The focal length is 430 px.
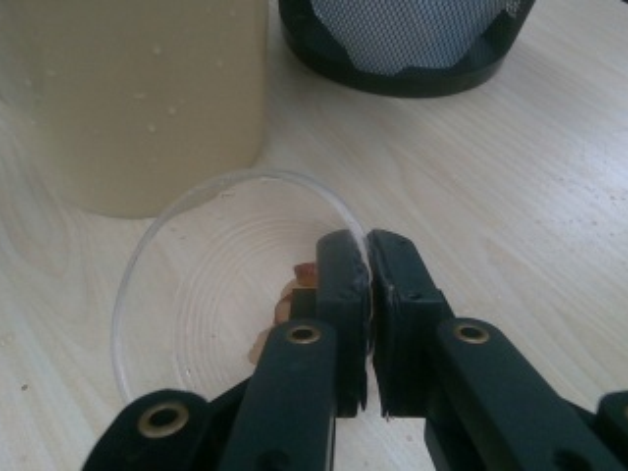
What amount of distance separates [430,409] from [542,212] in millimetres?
205

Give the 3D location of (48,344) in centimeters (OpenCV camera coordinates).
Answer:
(-11.7, 4.8, 18.9)

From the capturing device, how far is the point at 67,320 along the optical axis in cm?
19.6

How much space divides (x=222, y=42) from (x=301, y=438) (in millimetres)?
166

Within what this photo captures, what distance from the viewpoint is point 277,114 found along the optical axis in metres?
0.282

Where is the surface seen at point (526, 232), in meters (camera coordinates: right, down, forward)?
(0.118, -0.002, 0.234)

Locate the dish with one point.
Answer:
(201, 273)

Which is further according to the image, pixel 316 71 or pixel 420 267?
pixel 316 71

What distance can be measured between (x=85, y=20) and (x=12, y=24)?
23 mm

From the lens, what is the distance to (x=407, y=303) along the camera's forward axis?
7.5cm

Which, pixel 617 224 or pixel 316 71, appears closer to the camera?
pixel 617 224

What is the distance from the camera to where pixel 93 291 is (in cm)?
20.4

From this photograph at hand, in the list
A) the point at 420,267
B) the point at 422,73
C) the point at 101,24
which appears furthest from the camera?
the point at 422,73

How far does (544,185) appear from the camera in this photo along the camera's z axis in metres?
0.255

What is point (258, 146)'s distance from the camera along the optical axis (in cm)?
25.0

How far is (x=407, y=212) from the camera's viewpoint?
0.784 feet

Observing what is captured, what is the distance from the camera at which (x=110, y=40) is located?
150mm

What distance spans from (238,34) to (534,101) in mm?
226
